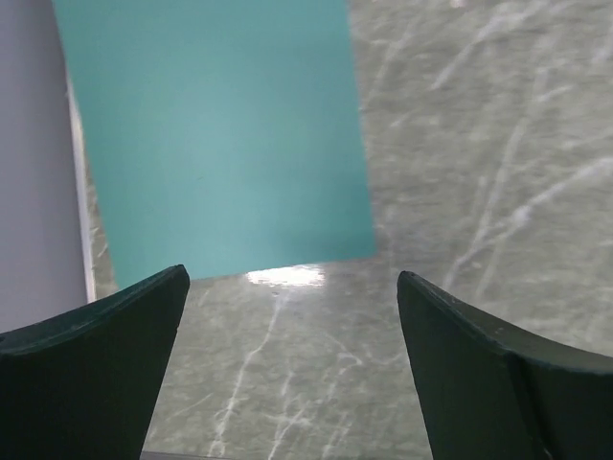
How far is the spot at x=497, y=244 from me, looking through this camera? I need it in centimeters. Return JSON.
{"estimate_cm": 32.3}

Range to the spot at x=354, y=418? I need it in centimeters. Return JSON.
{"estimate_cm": 36.4}

What depth would a depth sensor at the camera report for the spot at x=377, y=281? I need it in centimeters. Return JSON.
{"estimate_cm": 33.8}

